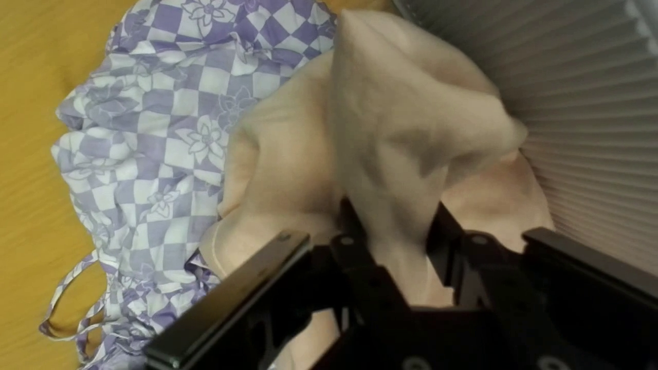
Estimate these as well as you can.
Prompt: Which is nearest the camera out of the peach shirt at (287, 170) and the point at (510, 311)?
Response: The point at (510, 311)

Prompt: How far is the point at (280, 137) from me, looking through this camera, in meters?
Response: 0.173 meters

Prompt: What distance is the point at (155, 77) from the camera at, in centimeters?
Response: 20.7 centimeters

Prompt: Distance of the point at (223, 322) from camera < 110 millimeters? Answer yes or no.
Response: Yes

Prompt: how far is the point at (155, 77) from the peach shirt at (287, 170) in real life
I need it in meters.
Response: 0.098 meters

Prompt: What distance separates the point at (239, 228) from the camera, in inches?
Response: 7.2 inches

